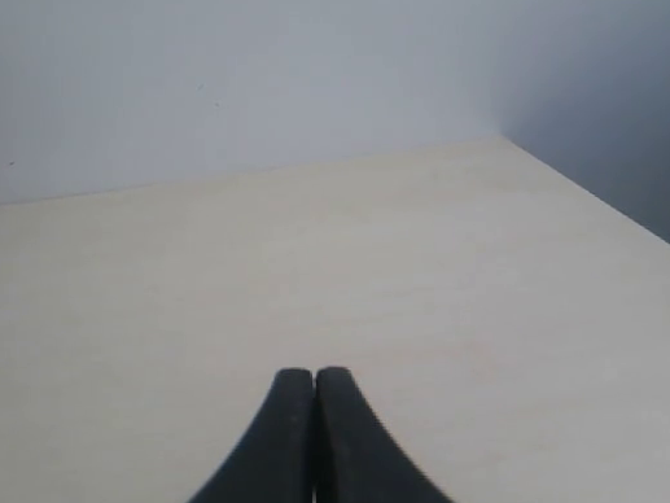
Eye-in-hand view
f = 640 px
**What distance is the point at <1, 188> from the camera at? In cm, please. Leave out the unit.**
61.3

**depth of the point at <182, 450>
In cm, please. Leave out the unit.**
35.8

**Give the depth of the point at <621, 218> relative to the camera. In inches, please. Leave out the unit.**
22.8

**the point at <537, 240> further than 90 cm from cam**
No

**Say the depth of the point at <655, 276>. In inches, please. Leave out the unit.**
19.6

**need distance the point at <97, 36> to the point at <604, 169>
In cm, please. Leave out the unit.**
61.5

